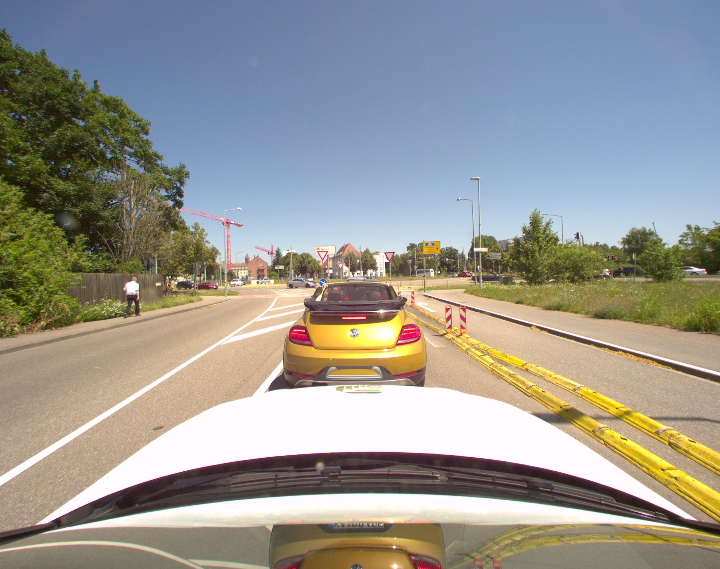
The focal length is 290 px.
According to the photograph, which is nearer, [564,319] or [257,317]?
[564,319]

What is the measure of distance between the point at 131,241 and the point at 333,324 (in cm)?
1820

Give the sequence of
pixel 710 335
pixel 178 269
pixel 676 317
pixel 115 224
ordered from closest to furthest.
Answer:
pixel 710 335 → pixel 676 317 → pixel 115 224 → pixel 178 269

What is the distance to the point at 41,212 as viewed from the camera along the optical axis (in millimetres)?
14684

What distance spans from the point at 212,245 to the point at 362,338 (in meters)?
37.0

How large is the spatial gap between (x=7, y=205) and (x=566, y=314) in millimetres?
21828

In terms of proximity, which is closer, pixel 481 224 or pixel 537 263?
pixel 481 224

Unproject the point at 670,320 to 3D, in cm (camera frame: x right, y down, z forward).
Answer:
(736, 82, 708)

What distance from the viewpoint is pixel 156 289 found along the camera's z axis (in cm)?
1770

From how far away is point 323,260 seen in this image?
846 inches

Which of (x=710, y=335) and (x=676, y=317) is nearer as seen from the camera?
(x=710, y=335)

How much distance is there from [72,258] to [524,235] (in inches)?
1116

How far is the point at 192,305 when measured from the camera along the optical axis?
61.0ft

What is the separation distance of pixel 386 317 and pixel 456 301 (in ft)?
42.2

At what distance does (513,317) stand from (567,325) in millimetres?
1771

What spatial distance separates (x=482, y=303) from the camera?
46.2ft

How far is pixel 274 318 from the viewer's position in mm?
11309

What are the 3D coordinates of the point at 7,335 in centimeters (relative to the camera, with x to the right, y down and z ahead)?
(-1089, 154, 892)

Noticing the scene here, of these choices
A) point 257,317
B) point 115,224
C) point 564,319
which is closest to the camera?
point 564,319

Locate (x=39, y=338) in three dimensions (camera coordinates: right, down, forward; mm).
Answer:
(-9213, 1531, 8334)

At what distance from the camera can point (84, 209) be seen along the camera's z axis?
15113 mm

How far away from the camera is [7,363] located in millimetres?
6076

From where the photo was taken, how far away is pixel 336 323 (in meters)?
3.55
